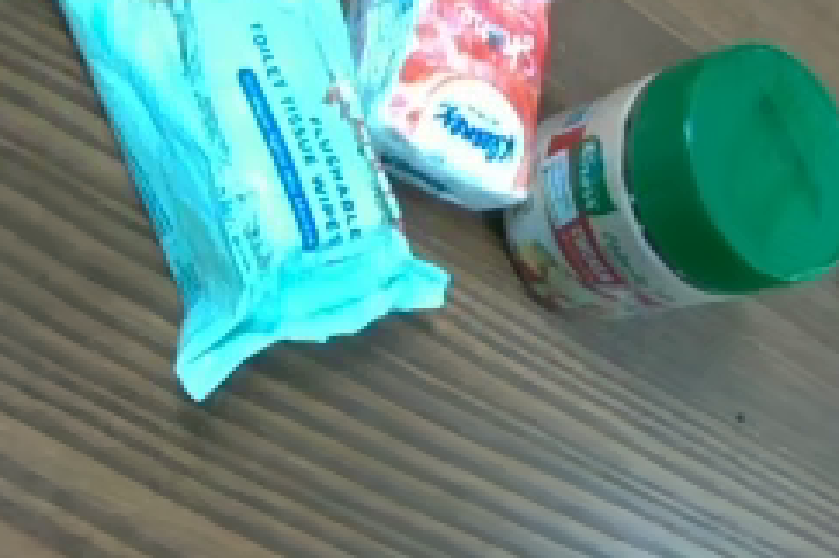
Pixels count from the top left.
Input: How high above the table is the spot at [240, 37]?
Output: 3.2 centimeters.
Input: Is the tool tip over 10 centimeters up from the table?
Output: Yes.
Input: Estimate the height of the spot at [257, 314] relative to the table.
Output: 3.3 centimeters.
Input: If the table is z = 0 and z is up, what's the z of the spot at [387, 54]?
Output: 2.6 centimeters.
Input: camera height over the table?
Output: 28.3 centimeters.
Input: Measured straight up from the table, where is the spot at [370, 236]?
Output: 4.1 centimeters.
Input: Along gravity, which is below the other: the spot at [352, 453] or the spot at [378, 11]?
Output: The spot at [352, 453].
